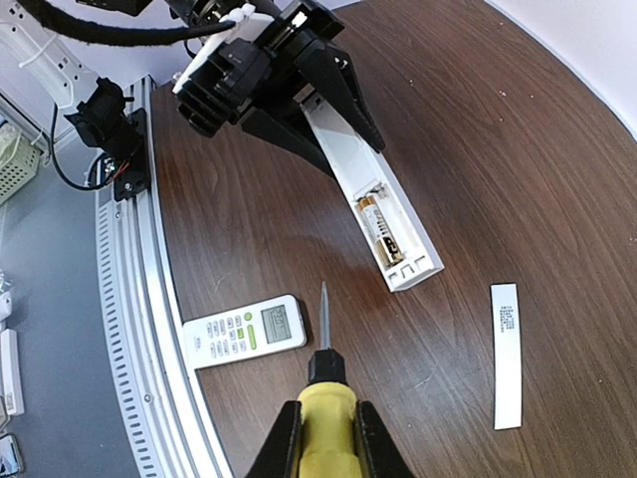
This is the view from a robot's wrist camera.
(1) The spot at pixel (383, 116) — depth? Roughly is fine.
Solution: Approx. 44 cm.
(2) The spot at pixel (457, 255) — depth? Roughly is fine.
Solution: Approx. 35 cm.
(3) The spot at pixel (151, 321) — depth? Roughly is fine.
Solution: Approx. 38 cm.
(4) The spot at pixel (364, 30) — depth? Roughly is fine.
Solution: Approx. 53 cm.
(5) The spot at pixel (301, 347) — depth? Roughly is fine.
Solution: Approx. 34 cm.
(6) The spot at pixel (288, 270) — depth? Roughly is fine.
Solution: Approx. 38 cm.
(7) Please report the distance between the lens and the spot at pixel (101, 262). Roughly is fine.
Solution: Approx. 43 cm.
